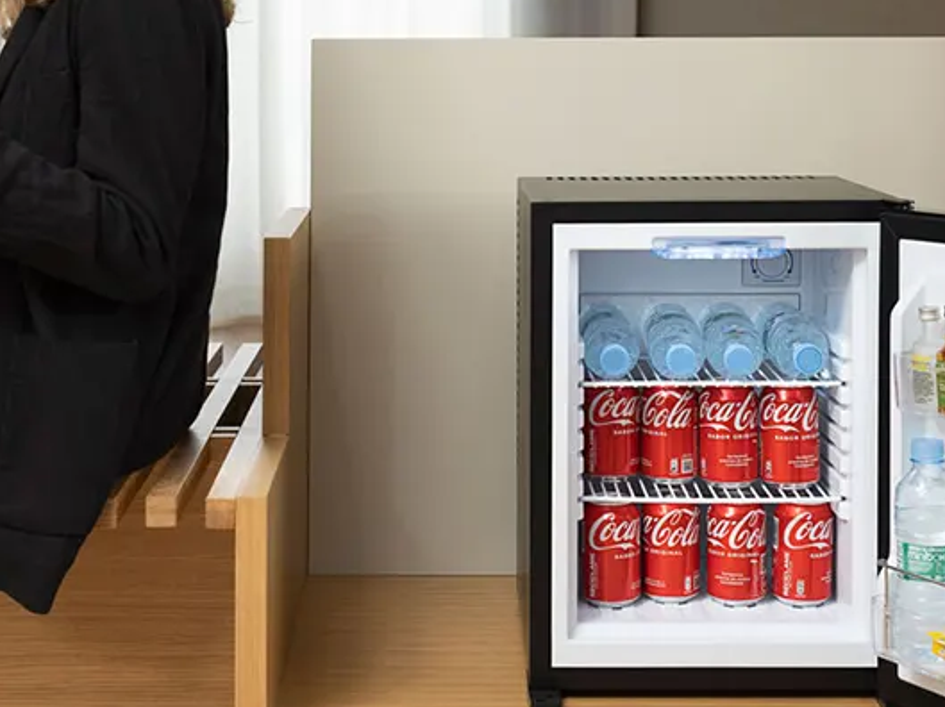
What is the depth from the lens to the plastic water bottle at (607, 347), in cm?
219.2
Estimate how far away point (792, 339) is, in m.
2.166
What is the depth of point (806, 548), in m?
2.146
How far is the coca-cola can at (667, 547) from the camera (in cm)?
215.6
